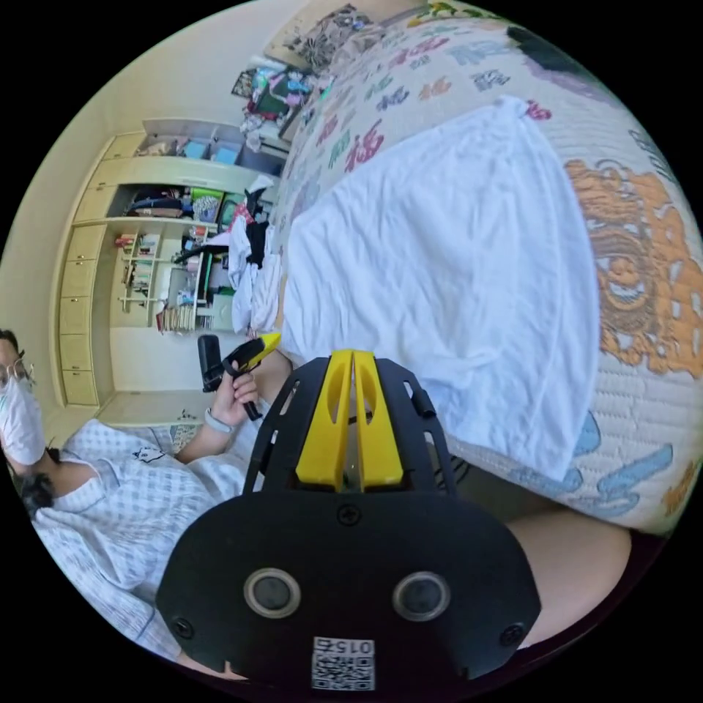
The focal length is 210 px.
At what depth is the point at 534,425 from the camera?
11.0 centimetres

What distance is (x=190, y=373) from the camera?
2.427 meters

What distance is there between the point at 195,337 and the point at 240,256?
2.399 meters

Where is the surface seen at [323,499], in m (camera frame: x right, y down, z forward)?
(-0.008, 0.038, 0.048)

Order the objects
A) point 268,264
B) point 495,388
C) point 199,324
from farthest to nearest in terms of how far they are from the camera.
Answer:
point 199,324 > point 268,264 > point 495,388

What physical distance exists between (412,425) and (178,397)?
329.1 centimetres

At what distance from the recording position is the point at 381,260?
24.0cm

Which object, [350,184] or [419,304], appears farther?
[350,184]

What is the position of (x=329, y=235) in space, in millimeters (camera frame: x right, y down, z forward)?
(-44, -231, 348)

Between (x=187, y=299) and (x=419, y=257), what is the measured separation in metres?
2.811

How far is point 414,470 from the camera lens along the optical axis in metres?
0.061

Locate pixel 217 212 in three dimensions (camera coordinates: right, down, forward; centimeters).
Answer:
(-158.3, -169.8, 174.8)

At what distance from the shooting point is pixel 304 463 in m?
0.063

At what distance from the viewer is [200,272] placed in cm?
186.8

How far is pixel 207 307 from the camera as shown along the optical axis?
2.073 m

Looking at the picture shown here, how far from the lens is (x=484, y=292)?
14.5cm

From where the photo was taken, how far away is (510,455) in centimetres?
12.2

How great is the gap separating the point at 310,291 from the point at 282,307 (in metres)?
0.180

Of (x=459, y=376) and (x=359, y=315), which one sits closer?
(x=459, y=376)

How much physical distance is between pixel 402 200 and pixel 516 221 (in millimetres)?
145

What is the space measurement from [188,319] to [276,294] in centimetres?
214.8

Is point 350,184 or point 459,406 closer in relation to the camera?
point 459,406

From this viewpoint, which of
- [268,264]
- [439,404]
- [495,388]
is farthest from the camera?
[268,264]
